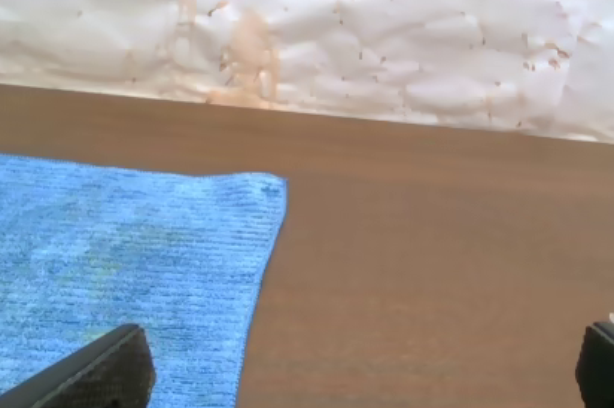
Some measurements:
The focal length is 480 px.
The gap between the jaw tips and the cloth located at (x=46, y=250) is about 34cm.
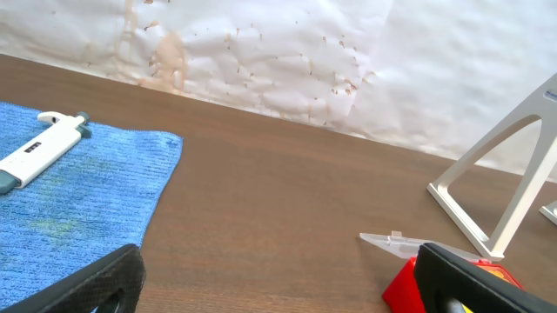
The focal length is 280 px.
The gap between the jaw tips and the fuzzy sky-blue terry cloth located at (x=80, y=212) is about 27cm.
